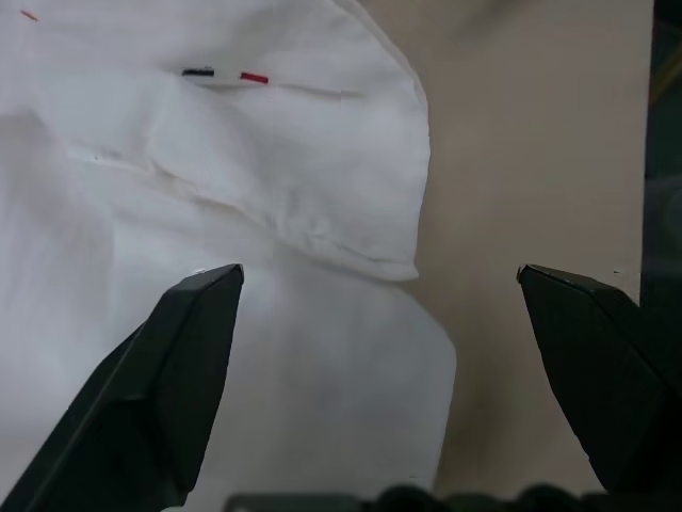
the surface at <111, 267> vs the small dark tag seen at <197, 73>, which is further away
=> small dark tag seen at <197, 73>
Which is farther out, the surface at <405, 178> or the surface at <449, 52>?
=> surface at <449, 52>
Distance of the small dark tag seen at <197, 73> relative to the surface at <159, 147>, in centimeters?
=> 3.9
